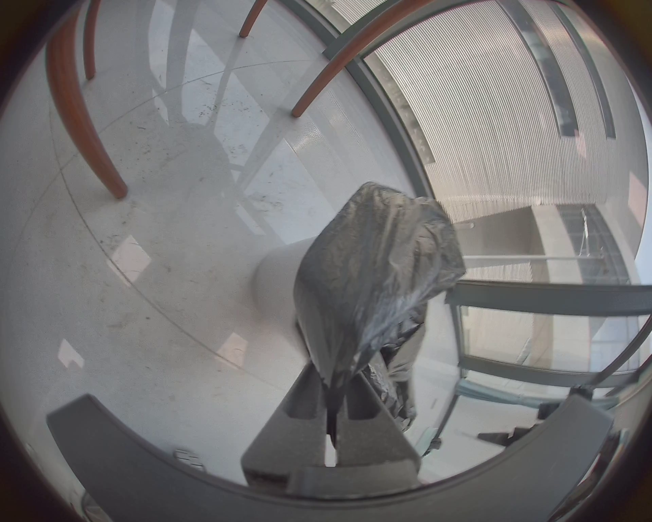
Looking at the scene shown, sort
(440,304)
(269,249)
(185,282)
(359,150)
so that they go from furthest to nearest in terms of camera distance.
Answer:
(440,304)
(359,150)
(269,249)
(185,282)

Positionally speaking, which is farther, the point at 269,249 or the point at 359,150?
the point at 359,150

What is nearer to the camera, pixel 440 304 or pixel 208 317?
pixel 208 317

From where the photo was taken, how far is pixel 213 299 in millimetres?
285

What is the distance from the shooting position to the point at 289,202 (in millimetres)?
383

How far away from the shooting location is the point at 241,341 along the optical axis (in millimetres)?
314

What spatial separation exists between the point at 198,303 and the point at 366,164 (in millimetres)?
635

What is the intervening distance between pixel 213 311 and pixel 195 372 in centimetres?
12.7

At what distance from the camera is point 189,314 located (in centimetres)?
25.5

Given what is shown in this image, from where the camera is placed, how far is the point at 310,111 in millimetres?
417

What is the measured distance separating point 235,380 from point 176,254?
0.27 m

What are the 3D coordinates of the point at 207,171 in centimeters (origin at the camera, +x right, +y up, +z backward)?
(-22.0, 16.9, -27.0)

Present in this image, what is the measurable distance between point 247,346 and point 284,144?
18.03 inches

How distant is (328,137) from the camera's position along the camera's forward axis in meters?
0.46

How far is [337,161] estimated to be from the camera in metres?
0.48

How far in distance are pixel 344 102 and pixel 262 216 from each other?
551 mm

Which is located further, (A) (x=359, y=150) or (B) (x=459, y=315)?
(B) (x=459, y=315)

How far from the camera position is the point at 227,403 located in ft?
0.91

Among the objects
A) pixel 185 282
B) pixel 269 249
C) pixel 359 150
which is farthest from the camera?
pixel 359 150

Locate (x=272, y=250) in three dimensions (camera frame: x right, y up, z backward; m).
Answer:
(-0.111, 0.022, -0.358)

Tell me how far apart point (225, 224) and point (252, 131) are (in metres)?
0.22

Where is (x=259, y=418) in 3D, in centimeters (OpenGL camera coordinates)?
(-15.8, -37.5, -31.9)

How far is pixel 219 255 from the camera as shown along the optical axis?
0.29 m
